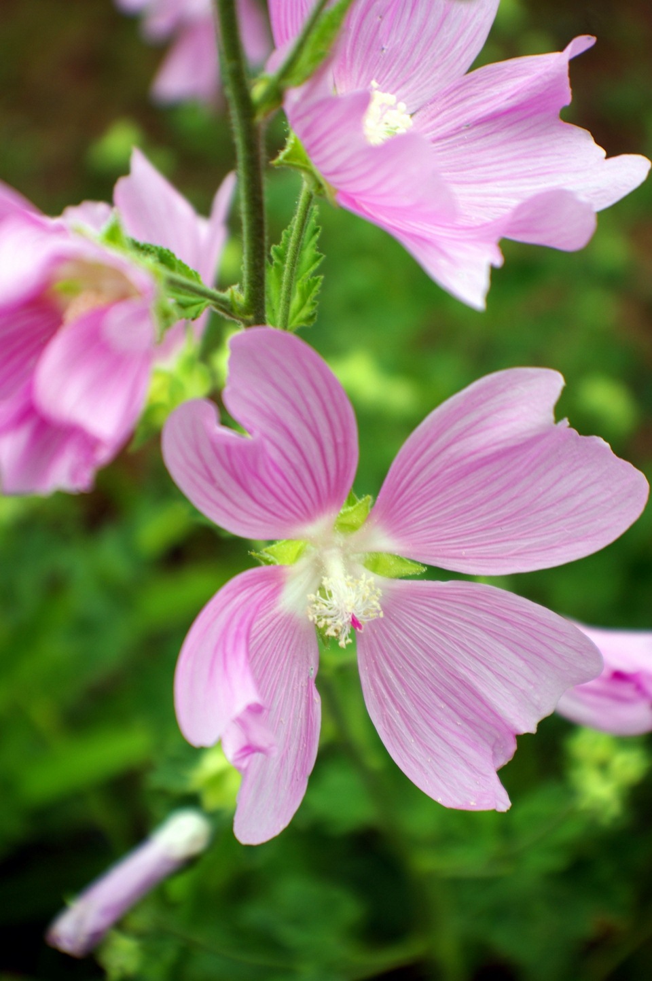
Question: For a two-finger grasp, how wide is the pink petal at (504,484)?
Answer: About 1.0 inches

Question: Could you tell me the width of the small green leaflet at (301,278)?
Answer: About 0.3 inches

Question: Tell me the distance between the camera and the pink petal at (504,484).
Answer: About 7.7 inches

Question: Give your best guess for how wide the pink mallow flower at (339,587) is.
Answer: About 2.7 inches

